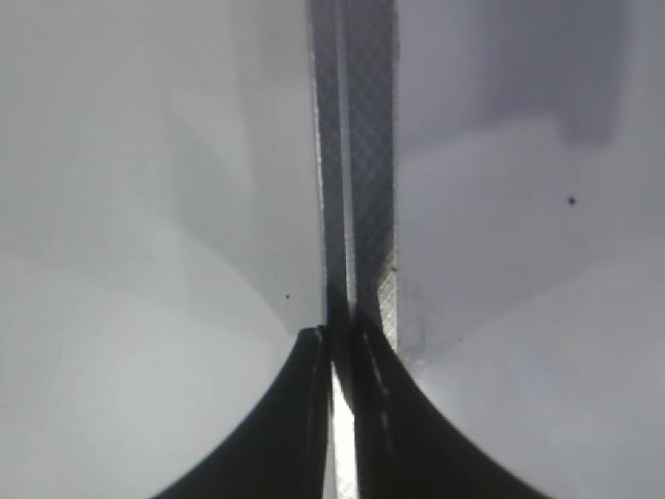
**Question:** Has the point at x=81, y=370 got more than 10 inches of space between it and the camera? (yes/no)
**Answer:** no

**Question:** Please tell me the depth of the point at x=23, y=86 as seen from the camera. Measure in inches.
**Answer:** 4.3

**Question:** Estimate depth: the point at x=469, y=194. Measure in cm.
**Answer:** 11.9

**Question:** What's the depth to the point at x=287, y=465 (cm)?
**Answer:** 6.7

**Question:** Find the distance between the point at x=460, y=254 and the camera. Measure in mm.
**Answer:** 125

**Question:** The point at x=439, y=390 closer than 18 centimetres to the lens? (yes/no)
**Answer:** yes

